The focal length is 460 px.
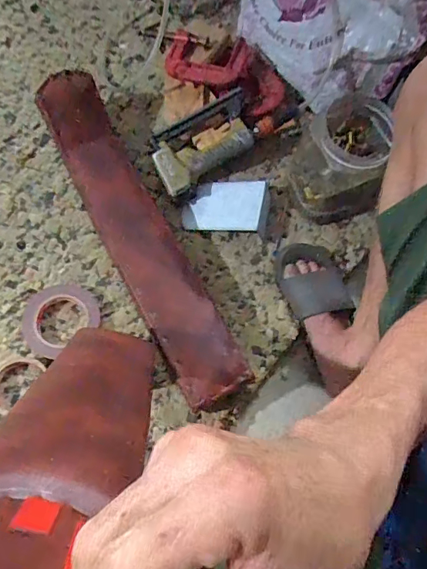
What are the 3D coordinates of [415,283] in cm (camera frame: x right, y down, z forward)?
(23.3, -0.1, 54.7)

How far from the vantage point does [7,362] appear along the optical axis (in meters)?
0.698

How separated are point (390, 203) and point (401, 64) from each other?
0.294 m

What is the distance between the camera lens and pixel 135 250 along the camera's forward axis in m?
0.718

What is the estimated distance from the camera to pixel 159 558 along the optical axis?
0.484 feet

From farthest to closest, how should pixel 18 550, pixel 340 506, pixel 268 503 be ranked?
pixel 18 550 → pixel 340 506 → pixel 268 503

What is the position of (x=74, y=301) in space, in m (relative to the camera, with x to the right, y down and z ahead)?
(-0.223, 0.028, 0.732)

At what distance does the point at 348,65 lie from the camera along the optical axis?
768mm

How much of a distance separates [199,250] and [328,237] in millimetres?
222

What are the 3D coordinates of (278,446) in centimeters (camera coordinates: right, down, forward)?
(2.8, 6.9, 20.0)

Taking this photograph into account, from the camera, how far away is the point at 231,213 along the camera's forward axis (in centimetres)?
80.6

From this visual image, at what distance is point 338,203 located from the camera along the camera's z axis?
0.766 m

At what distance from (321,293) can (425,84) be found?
343 mm

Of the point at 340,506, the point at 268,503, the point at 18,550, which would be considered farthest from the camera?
the point at 18,550

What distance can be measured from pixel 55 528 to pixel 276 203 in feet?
2.165

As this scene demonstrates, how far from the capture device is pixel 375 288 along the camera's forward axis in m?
0.625

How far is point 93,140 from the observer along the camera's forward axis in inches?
30.50

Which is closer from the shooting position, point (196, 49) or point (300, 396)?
point (300, 396)

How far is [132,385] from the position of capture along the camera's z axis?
0.409 m

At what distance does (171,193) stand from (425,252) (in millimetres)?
425

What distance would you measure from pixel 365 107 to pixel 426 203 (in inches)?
9.19

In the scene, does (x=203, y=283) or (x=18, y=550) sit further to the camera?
(x=203, y=283)

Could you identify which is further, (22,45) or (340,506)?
(22,45)
